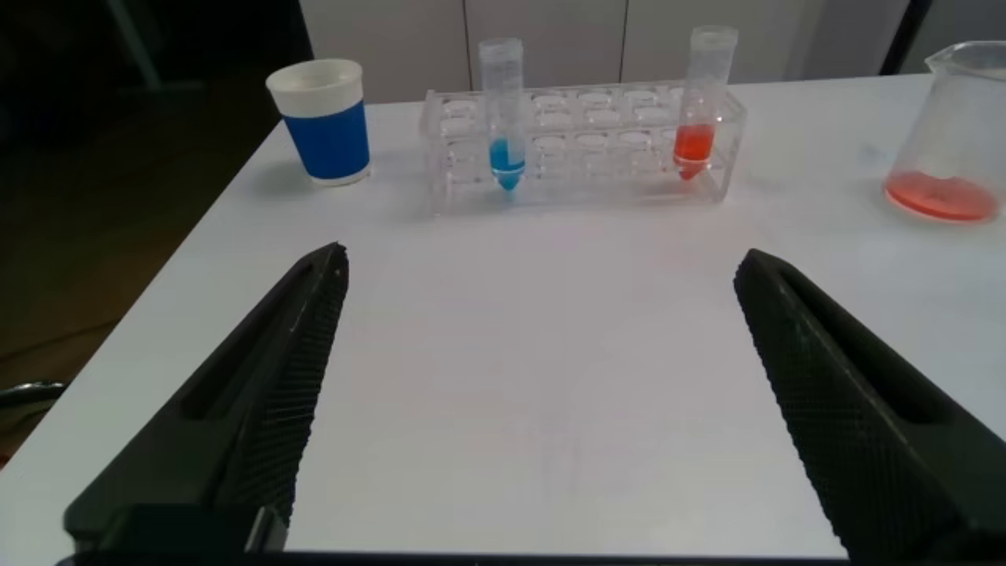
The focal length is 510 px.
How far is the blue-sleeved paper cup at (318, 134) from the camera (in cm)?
44.3
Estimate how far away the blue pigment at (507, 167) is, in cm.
39.1
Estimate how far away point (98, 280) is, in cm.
163.1
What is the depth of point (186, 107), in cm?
264.6
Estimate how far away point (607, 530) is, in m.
0.222
